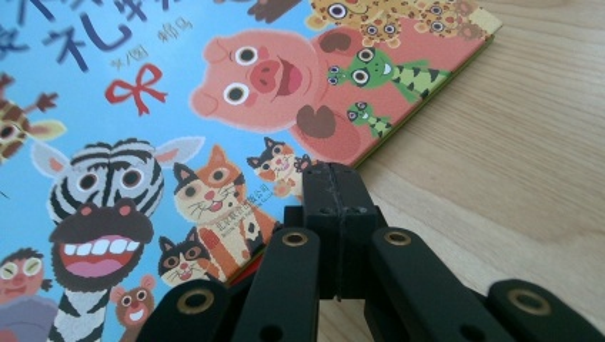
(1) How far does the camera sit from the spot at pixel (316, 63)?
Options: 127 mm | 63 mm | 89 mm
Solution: 127 mm
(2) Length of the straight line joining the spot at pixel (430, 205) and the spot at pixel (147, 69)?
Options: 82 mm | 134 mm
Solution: 134 mm
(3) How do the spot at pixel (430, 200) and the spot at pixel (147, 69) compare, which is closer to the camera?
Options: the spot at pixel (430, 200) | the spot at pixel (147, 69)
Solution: the spot at pixel (430, 200)
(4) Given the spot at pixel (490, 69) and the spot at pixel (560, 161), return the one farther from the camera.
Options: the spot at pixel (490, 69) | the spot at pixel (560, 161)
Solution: the spot at pixel (490, 69)
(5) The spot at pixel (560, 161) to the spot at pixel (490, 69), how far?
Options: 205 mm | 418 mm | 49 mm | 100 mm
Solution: 49 mm
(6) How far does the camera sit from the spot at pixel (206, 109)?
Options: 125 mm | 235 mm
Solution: 125 mm
